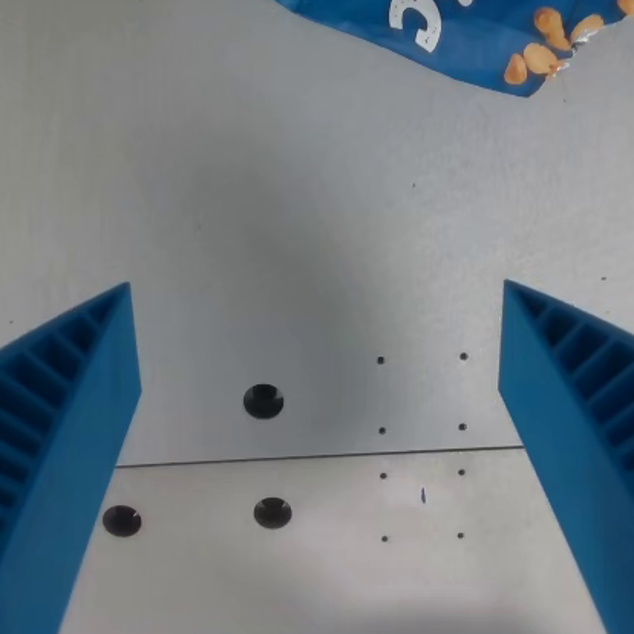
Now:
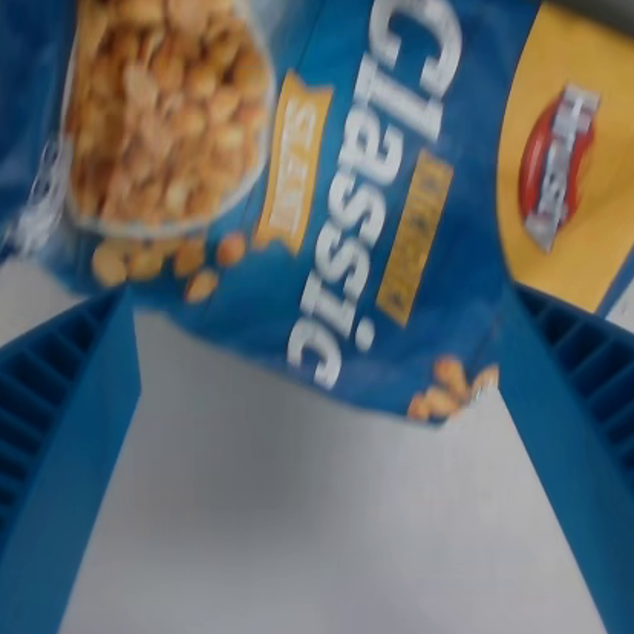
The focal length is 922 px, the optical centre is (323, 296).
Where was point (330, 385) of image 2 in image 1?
[430, 50]
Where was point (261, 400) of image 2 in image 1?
[356, 91]
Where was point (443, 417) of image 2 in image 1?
[542, 74]
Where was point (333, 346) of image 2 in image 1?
[433, 10]
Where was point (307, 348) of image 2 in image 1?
[407, 14]
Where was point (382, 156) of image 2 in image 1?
out of view
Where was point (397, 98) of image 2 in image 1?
out of view
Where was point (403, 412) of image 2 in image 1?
[501, 75]
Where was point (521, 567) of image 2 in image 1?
[601, 267]
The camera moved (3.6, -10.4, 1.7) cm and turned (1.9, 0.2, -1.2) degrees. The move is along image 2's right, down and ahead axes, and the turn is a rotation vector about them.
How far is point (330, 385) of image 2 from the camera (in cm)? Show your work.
In image 1: (430, 50)
Lens distortion: small
Corrected for the turn = (430, 50) rotated by (-1.9, -0.2, 1.2) degrees = (431, 85)
Parallax in y = 85 - 385 = -300 px
Pixels from centre = 85 - 296 = -211 px
Depth = (focal length * move down - pixels from centre * move ahead) / parallax = (922 * (-10.4) - (-211) * 1.7) / (-300) = (-9588.8 - (-358.7)) / (-300) = -9230.1 / (-300) = 30.8 cm
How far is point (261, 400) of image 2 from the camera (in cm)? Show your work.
In image 1: (356, 91)
Lens distortion: small
Corrected for the turn = (356, 91) rotated by (-1.9, -0.2, 1.2) degrees = (357, 124)
Parallax in y = 124 - 400 = -276 px
Pixels from centre = 124 - 296 = -172 px
Depth = (focal length * move down - pixels from centre * move ahead) / parallax = (922 * (-10.4) - (-172) * 1.7) / (-276) = (-9588.8 - (-292.4)) / (-276) = -9296.4 / (-276) = 33.7 cm
